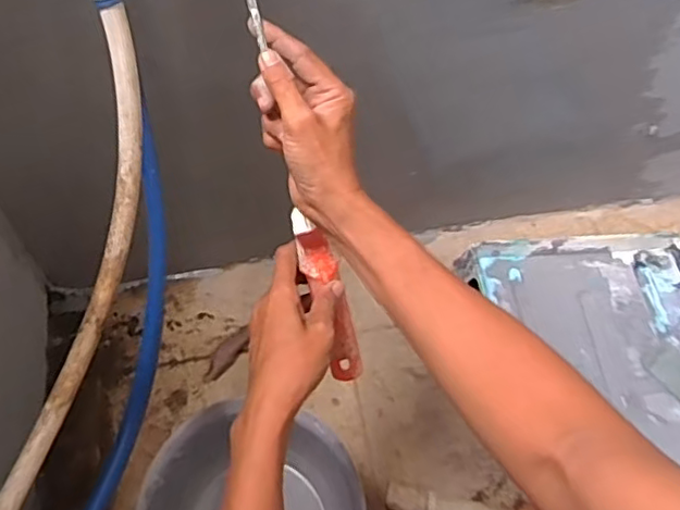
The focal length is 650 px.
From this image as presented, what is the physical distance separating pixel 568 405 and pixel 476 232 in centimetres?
61.1

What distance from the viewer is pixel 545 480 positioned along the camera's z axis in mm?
433

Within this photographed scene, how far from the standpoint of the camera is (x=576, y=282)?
93.2 centimetres

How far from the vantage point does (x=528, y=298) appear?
92.2 cm

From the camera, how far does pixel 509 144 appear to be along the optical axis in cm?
92.2

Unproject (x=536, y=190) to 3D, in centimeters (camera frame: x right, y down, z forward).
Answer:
(29.2, -10.2, 100.1)

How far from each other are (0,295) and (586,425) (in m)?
0.661

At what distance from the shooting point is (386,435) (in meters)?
0.865

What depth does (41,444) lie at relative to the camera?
18.60 inches

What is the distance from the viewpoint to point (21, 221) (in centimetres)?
85.6

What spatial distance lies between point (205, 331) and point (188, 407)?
10.3cm

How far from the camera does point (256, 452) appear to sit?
441 mm

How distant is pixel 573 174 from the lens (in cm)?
97.1

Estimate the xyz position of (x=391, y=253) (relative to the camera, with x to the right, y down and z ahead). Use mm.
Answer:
(33, -3, 450)

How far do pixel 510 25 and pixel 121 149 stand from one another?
465mm

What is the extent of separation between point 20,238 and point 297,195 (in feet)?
1.819

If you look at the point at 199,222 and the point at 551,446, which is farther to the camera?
the point at 199,222

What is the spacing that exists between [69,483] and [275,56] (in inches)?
24.73

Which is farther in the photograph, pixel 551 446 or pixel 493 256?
pixel 493 256

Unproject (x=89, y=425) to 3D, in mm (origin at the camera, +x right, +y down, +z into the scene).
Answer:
(-321, 212, 859)

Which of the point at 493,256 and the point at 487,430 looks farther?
the point at 493,256
